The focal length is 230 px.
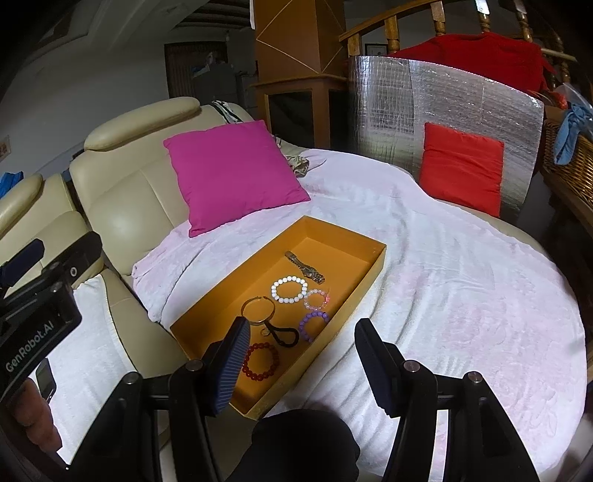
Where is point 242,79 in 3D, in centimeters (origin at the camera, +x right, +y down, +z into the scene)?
(-119.3, -374.0, 347.4)

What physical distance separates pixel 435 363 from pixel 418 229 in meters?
0.379

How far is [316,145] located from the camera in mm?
1040

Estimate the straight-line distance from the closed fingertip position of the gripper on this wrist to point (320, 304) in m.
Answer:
0.265

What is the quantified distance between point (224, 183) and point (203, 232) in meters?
0.157

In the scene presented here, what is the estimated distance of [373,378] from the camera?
0.271 feet

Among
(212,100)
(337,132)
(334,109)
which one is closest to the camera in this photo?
(334,109)

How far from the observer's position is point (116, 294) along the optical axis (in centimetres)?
48.1

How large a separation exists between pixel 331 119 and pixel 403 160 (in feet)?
1.409

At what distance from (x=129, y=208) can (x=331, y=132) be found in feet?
3.112

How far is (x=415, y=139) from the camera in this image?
36.00 inches

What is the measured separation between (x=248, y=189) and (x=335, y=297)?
428mm

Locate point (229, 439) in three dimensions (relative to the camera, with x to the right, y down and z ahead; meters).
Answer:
(-0.113, 0.287, 0.270)

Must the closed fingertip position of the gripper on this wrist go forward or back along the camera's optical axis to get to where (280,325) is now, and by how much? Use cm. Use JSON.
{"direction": "forward", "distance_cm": 23.9}

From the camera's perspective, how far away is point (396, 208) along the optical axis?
0.637 m

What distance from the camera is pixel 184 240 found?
23.71 inches

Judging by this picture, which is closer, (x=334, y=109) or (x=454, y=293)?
(x=454, y=293)

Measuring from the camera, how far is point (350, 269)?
0.447 meters

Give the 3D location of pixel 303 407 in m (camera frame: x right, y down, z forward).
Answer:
(0.005, 0.211, 0.278)

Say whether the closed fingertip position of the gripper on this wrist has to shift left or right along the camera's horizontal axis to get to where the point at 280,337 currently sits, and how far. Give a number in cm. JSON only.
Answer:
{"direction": "left", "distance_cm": 3.2}

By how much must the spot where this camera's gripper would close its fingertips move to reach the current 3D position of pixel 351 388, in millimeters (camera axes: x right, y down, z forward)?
(72, 146, 154)

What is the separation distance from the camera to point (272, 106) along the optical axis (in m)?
1.011

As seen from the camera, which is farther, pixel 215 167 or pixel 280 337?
pixel 215 167

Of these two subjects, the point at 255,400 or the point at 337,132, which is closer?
the point at 255,400

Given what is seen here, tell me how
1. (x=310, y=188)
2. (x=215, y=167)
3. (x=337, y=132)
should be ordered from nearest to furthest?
(x=215, y=167) → (x=310, y=188) → (x=337, y=132)

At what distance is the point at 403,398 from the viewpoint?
0.206 feet

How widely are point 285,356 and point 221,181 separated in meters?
0.518
